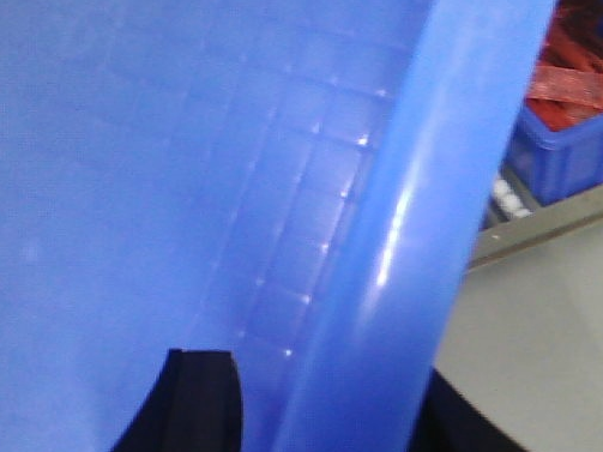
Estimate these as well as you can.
| the blue bin located at (84, 139) camera depth | 0.265 m |
| distance camera to the spot at pixel (223, 235) | 0.240 m |
| sensor-to-spot at pixel (50, 378) distance | 0.239 m |
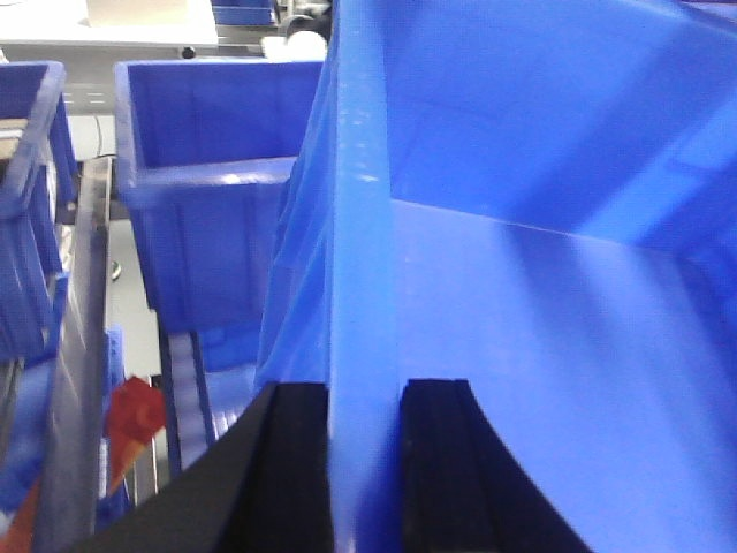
| the blue bin located at (518, 300) camera depth | 0.354 m |
| distance camera to the spot at pixel (187, 327) | 0.598 m |
| sensor-to-spot at pixel (320, 121) distance | 0.273 m |
